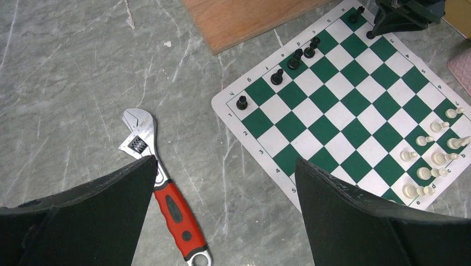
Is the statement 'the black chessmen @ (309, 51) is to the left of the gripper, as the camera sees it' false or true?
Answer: false
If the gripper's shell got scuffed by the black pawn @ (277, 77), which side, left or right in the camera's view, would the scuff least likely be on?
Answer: left
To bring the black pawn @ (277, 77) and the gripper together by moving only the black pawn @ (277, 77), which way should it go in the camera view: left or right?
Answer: left
